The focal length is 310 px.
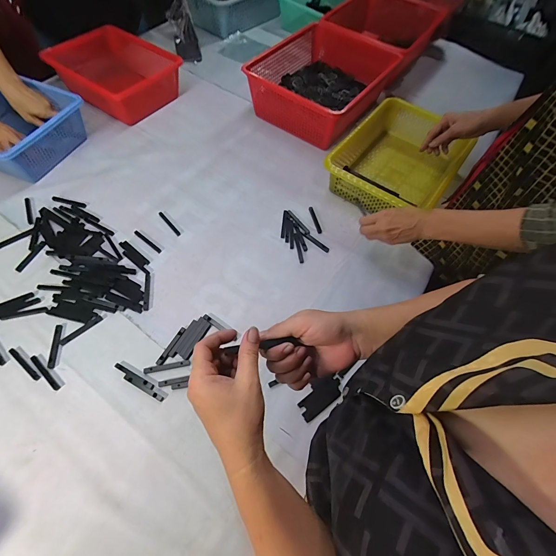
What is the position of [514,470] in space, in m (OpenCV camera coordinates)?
(0.143, 0.116, 0.184)

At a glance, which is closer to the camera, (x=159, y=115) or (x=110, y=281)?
(x=110, y=281)

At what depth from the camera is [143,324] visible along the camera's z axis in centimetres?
56.6

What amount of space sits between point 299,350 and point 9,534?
0.47 m

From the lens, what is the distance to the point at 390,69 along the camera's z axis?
0.94 m

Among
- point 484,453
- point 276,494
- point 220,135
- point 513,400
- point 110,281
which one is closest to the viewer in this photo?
point 513,400

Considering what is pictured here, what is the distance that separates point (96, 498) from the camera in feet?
1.43

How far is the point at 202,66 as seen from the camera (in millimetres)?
1008

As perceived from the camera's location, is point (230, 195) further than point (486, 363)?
Yes

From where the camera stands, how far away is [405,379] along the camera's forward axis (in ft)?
0.84

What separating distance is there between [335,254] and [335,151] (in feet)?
0.81

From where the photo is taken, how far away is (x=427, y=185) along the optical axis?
82.7cm

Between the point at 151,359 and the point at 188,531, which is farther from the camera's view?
the point at 151,359

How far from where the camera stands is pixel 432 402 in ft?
0.73

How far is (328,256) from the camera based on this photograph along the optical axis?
661 millimetres

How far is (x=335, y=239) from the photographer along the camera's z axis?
69.1cm

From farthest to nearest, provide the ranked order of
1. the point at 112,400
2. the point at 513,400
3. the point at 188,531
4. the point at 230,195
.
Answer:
1. the point at 230,195
2. the point at 112,400
3. the point at 188,531
4. the point at 513,400

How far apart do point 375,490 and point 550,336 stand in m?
0.16

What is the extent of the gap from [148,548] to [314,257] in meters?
0.54

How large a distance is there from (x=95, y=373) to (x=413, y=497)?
504 millimetres

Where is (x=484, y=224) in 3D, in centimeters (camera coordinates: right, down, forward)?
(31.5, -8.2, 46.8)

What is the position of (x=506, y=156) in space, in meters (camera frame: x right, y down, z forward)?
(0.386, -0.206, 0.517)

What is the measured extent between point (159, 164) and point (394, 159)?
24.58 inches
